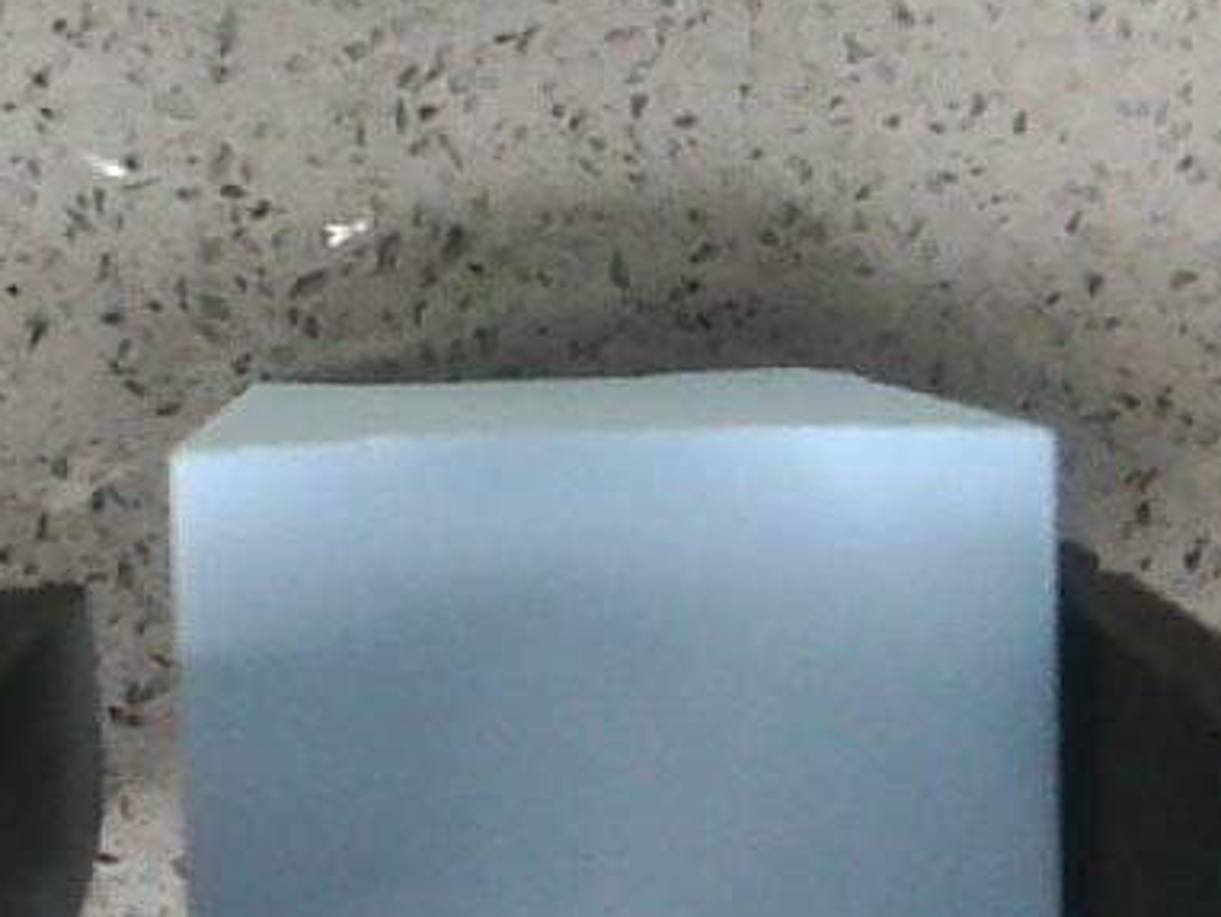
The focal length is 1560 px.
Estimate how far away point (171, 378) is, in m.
0.16
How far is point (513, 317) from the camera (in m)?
0.16
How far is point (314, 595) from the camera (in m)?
0.10
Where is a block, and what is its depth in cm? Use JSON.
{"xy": [621, 707], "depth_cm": 10.5}
